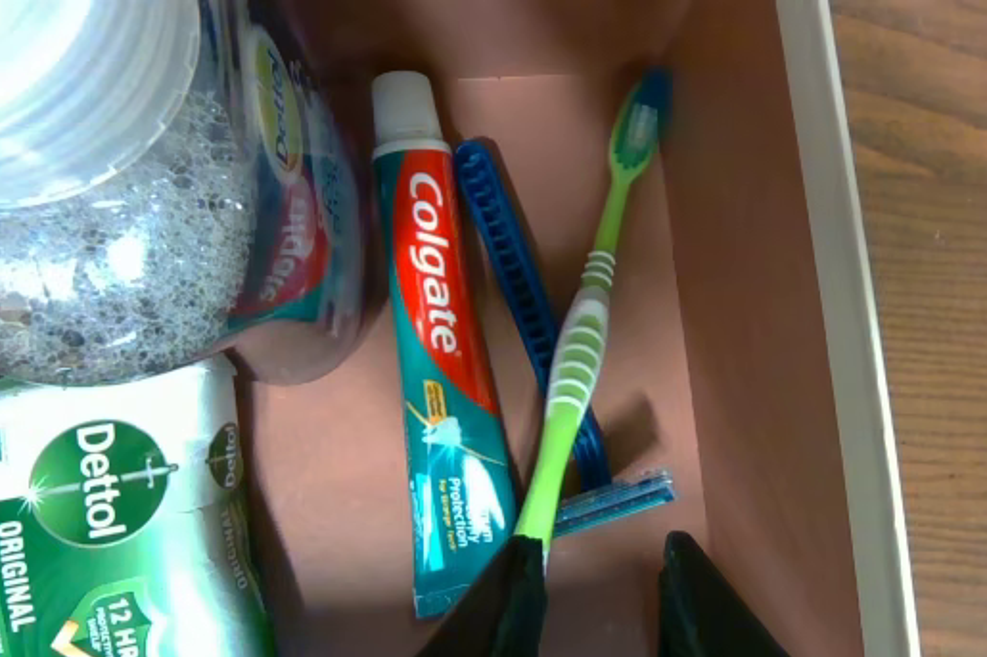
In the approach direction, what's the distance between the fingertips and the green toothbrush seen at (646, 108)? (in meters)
0.131 m

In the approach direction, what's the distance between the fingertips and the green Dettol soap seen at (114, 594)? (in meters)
0.026 m

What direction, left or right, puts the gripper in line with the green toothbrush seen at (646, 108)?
right

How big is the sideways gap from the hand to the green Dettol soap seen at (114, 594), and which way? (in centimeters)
10.3 cm to the left

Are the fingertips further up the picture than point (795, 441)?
no

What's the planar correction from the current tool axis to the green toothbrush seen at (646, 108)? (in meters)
0.019 m to the right and 0.054 m up

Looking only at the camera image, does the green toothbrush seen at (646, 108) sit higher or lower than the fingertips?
higher

